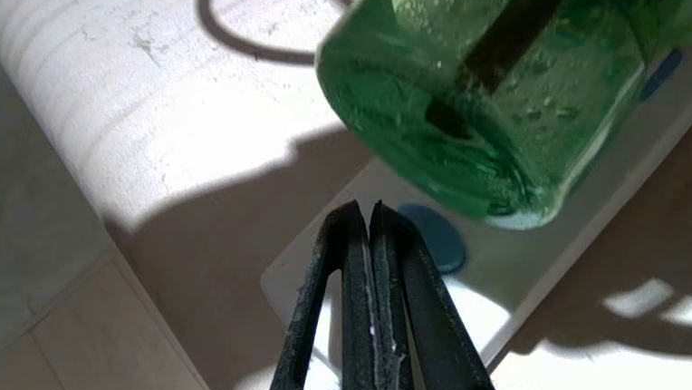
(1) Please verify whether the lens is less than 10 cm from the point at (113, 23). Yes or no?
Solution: no
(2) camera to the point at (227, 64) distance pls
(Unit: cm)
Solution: 21.5
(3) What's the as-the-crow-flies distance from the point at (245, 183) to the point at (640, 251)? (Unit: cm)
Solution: 11.4
